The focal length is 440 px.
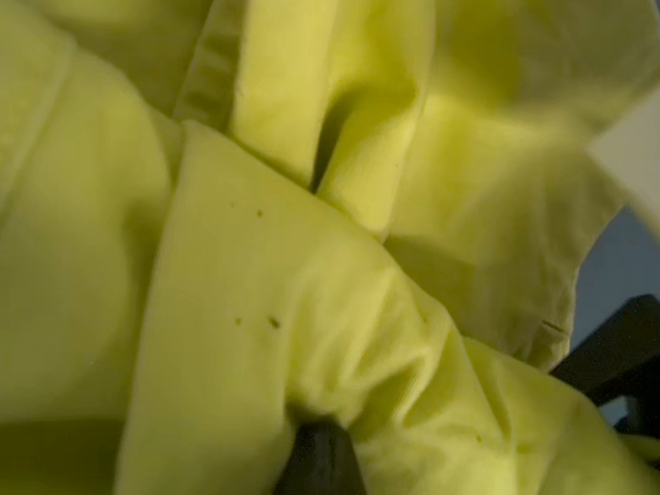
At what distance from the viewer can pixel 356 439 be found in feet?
0.32

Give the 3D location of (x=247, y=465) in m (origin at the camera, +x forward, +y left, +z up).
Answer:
(0.085, 0.015, -0.037)

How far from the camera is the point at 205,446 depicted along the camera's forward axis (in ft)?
0.27

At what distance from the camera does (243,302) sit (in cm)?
8.5

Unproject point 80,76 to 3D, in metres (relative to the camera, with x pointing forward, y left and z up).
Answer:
(0.065, 0.038, 0.024)

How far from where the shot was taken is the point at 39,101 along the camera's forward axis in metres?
0.06

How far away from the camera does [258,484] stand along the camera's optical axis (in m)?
0.09

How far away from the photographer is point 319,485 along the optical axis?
3.13 inches

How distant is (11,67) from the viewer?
6.0 cm

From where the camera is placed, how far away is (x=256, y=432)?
85mm

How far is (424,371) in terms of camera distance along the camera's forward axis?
0.327 feet
